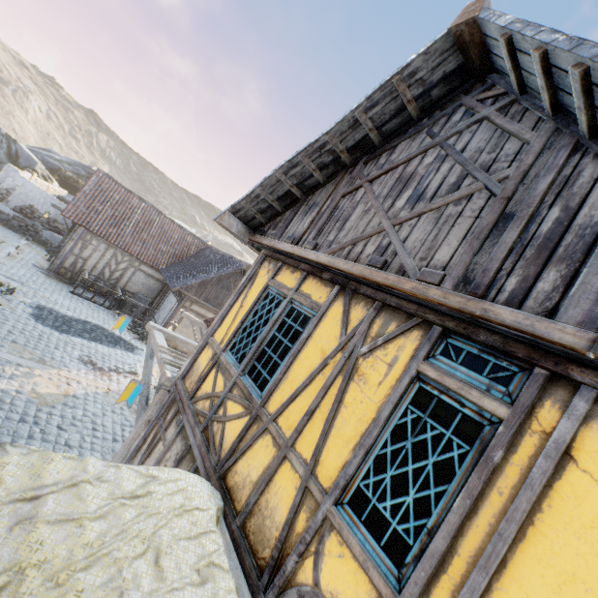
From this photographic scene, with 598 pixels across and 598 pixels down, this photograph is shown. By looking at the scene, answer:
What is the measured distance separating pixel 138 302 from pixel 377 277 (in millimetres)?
16859

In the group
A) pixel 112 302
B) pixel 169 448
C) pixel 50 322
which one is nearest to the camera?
pixel 169 448

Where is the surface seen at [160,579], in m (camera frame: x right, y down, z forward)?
(-0.97, 1.96, 2.19)

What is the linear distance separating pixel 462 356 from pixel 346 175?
323 cm

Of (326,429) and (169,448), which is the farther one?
(169,448)

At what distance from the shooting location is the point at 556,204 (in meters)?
2.30

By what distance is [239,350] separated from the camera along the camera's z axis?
4768 millimetres

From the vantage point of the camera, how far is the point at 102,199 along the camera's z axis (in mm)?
17664

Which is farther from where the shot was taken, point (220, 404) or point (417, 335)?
point (220, 404)

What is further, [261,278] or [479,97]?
[261,278]

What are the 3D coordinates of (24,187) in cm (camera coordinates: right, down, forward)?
(-1738, -709, 1974)

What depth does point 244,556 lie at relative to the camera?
9.51 ft

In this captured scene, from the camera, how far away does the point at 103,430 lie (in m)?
8.06

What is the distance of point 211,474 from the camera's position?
376 centimetres

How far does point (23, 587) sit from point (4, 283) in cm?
1375

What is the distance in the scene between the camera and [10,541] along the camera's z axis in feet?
6.15

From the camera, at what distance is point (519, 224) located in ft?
7.82

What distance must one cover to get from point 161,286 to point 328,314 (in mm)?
17786

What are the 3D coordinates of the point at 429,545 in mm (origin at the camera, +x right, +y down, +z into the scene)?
(859, 1624, 2046)

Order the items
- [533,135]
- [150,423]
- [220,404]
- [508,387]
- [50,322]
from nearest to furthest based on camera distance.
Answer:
1. [508,387]
2. [533,135]
3. [220,404]
4. [150,423]
5. [50,322]

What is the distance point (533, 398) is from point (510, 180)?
5.89 feet

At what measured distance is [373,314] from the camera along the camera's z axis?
3.28 meters

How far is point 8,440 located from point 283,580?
22.0ft
